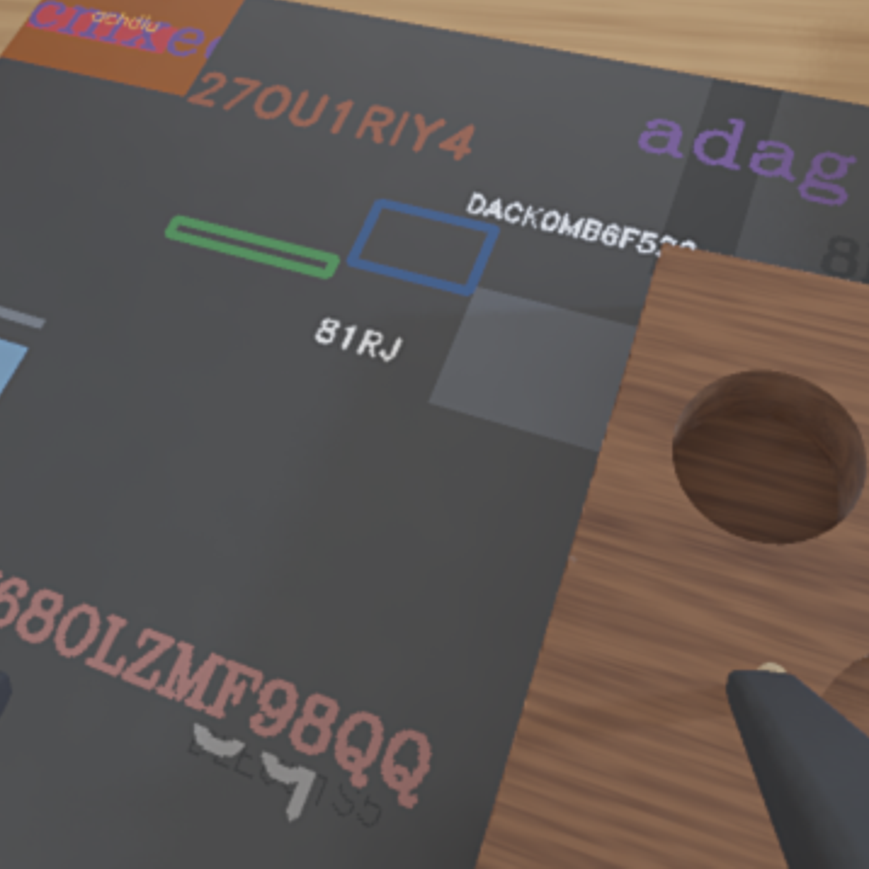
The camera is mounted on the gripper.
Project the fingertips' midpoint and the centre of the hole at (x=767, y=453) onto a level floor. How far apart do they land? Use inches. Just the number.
3.6
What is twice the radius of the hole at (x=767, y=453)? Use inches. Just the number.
1.7
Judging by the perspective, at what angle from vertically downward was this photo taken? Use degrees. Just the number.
25
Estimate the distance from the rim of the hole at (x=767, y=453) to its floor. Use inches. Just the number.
1.0
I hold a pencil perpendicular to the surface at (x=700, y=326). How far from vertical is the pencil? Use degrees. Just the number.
0
